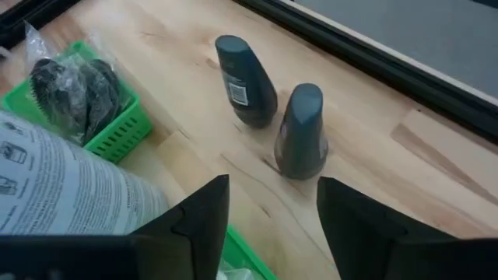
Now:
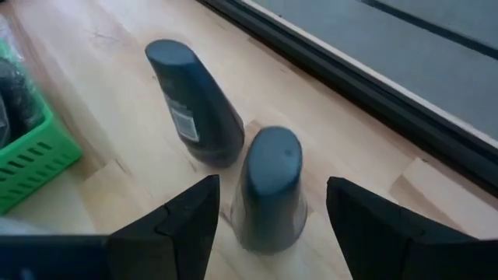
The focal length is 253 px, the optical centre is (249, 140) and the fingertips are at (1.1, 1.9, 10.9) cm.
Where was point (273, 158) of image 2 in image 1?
[306, 101]
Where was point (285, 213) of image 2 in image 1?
[314, 137]
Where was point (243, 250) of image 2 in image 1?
[282, 180]
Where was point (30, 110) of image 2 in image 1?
[123, 95]
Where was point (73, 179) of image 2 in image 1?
[150, 145]
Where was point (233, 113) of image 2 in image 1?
[271, 83]
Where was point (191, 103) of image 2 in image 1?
[246, 77]
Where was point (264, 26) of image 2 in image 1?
[284, 14]
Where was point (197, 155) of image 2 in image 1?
[244, 118]
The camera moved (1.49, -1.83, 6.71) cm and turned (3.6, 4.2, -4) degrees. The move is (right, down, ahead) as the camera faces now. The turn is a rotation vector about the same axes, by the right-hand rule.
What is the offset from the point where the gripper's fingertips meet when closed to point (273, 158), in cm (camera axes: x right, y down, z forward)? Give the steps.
Match in image 1: (306, 101)
Lens distortion: small
With the camera's turn undone = (306, 101) rotated by (-3.6, -4.2, 4) degrees = (288, 121)
Parallax in y = 121 - 158 = -37 px
Pixels from centre = 121 - 140 = -19 px
Depth = (focal length × move down - pixels from centre × move ahead) / parallax = (253 × (-1.83) - (-19) × 6.71) / (-37) = (-462.99 - (-127.49)) / (-37) = -335.5 / (-37) = 9.1 cm
Right of the camera = (x - centre x) × depth / focal length = (273 - 249) × 9.1 / 253 = 0.9 cm
Down from the camera = (y - centre y) × depth / focal length = (158 - 140) × 9.1 / 253 = 0.6 cm
From the fingertips = (right, down, depth) - fingertips = (0.9, 0.6, 9.1) - (1.1, 1.9, 10.9) = (-0.2, -1.3, -1.8) cm
Would closing now pinch that exact spot? maybe
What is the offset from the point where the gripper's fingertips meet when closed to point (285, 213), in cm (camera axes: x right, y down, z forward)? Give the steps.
Match in image 1: (314, 137)
Lens distortion: small
With the camera's turn undone = (314, 137) rotated by (-3.6, -4.2, 4) degrees = (294, 157)
Parallax in y = 157 - 213 = -56 px
Pixels from centre = 157 - 140 = 17 px
Depth = (focal length × move down - pixels from centre × move ahead) / parallax = (253 × (-1.83) - 17 × 6.71) / (-56) = (-462.99 - 114.07) / (-56) = -577.06 / (-56) = 10.3 cm
Right of the camera = (x - centre x) × depth / focal length = (285 - 249) × 10.3 / 253 = 1.5 cm
Down from the camera = (y - centre y) × depth / focal length = (213 - 140) × 10.3 / 253 = 3.0 cm
From the fingertips = (right, down, depth) - fingertips = (1.5, 3.0, 10.3) - (1.1, 1.9, 10.9) = (0.4, 1.1, -0.6) cm
Would closing now pinch that exact spot? yes
